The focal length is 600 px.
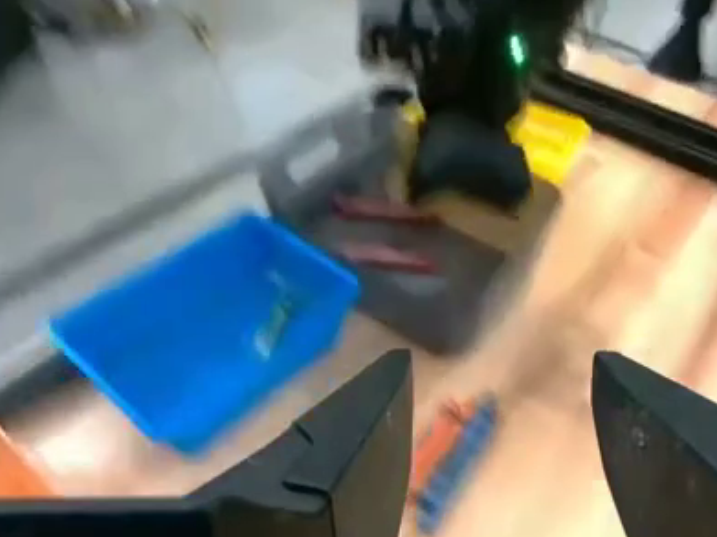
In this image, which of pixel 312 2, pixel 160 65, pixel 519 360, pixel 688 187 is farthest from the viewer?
pixel 312 2

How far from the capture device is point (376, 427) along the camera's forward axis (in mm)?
74

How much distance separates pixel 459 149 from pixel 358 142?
0.725ft

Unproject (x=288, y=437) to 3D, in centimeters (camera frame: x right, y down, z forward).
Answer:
(-0.8, 2.0, 7.3)

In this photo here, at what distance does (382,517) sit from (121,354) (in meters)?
0.369

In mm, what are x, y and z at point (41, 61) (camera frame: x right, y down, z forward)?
(-1187, -787, 2455)

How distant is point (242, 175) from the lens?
195.5 cm

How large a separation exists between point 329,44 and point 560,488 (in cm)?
251.0

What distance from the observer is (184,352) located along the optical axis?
1.395 feet

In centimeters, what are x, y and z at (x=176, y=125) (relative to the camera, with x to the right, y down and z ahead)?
(-61.0, -49.0, 215.2)

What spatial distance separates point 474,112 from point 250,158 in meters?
1.743

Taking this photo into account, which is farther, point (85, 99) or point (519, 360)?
point (85, 99)

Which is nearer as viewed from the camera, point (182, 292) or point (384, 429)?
point (384, 429)

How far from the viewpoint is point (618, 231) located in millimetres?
506

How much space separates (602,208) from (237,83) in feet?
6.744

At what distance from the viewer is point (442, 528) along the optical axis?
0.333 meters

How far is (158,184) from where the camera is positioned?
1.921 meters

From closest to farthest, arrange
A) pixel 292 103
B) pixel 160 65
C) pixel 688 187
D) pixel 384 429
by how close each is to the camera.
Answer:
1. pixel 384 429
2. pixel 688 187
3. pixel 292 103
4. pixel 160 65

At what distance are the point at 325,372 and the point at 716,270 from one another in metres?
0.339

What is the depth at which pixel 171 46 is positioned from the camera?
2551mm

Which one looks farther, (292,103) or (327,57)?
(327,57)

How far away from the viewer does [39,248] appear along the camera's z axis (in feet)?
5.683

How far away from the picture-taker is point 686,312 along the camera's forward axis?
43.8cm
